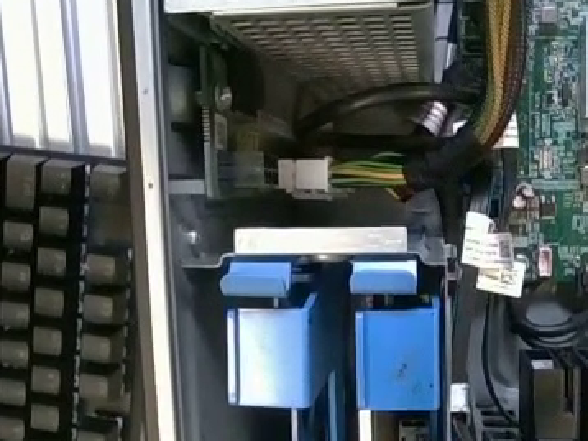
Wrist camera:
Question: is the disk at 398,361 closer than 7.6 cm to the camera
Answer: no

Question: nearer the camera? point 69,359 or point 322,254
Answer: point 322,254

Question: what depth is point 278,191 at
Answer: around 22.2 cm

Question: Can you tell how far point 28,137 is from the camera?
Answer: around 36.2 cm

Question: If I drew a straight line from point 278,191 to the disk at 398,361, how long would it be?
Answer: around 8.1 cm

